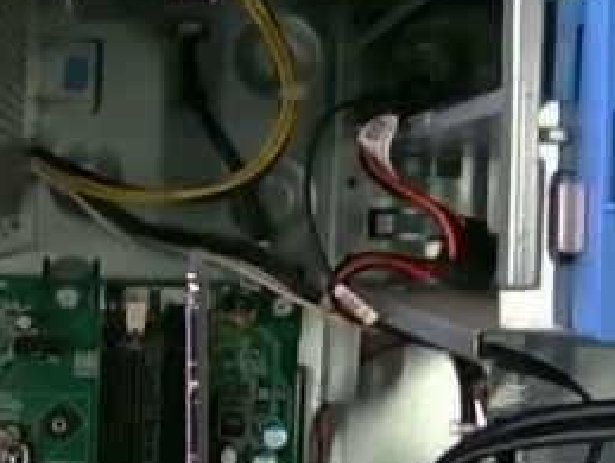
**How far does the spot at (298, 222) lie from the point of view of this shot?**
I'd estimate 33.2 cm.

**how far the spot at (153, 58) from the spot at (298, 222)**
That's roughly 7.6 cm.

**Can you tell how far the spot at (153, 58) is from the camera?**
Approximately 32.5 cm.

